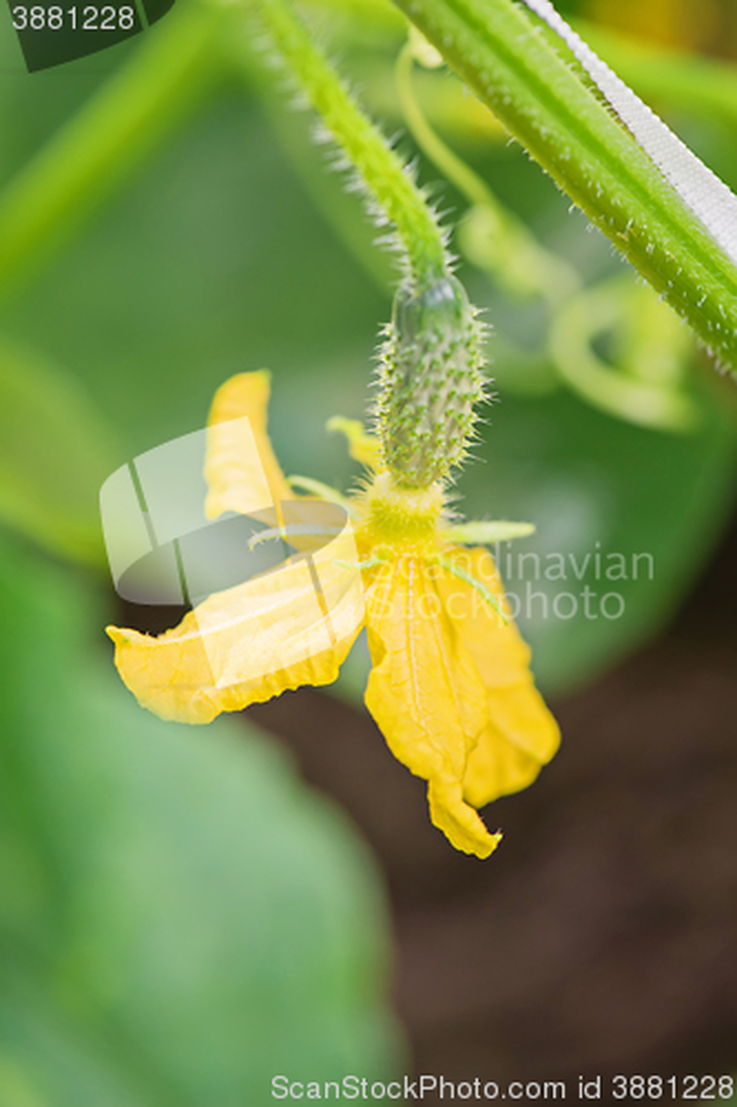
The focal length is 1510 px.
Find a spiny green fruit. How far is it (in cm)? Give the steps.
Position in the image: (428, 381)
Edge pixels: (419, 485), (443, 277)
Apparent size = sqrt((443 - 419)^2 + (485 - 277)^2) = 209 px
True size: about 2.0 cm
Depth = focal length * true size / apparent size = 1510 * 2.0 / 209 = 14.4 cm
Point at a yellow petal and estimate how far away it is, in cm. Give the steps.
Position in the image: (426, 694)
Edge pixels: (392, 563), (465, 851)
Apparent size = sqrt((465 - 392)^2 + (851 - 563)^2) = 297 px
True size: about 2.8 cm
Depth = focal length * true size / apparent size = 1510 * 2.8 / 297 = 14.2 cm
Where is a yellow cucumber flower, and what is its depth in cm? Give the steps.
Position in the image: (353, 590)
Edge pixels: (206, 514), (543, 762)
Apparent size = sqrt((543 - 206)^2 + (762 - 514)^2) = 418 px
True size: about 4.1 cm
Depth = focal length * true size / apparent size = 1510 * 4.1 / 418 = 14.8 cm
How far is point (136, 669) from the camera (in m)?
0.144
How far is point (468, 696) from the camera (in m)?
0.147
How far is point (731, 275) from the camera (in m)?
0.135
